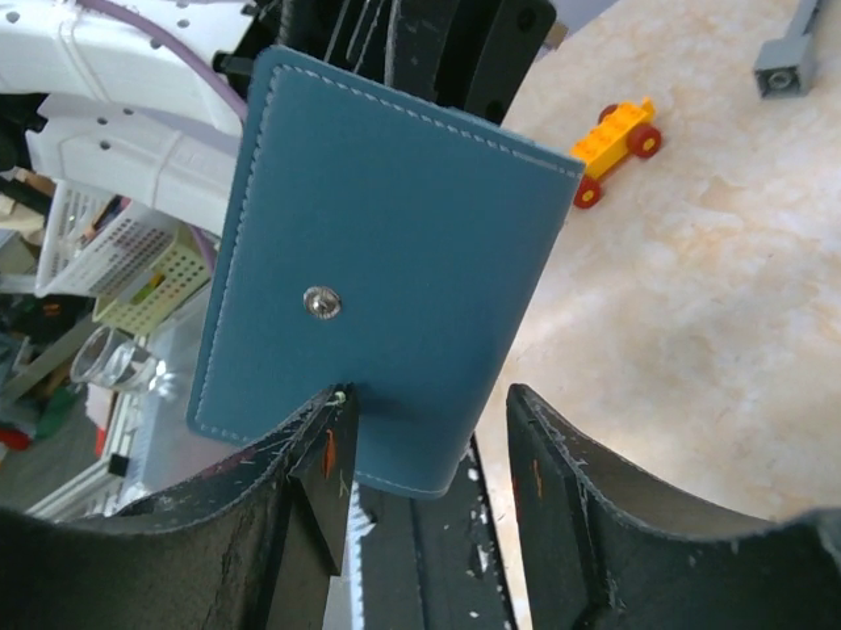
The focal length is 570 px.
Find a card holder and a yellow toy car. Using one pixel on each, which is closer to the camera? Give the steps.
Card holder: pixel (398, 210), depth ≈ 13.2 cm
Yellow toy car: pixel (622, 137), depth ≈ 47.5 cm
Compare the depths: 13.2 < 47.5
Closer: card holder
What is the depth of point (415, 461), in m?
0.158
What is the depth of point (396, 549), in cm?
43.0
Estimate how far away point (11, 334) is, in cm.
317.1
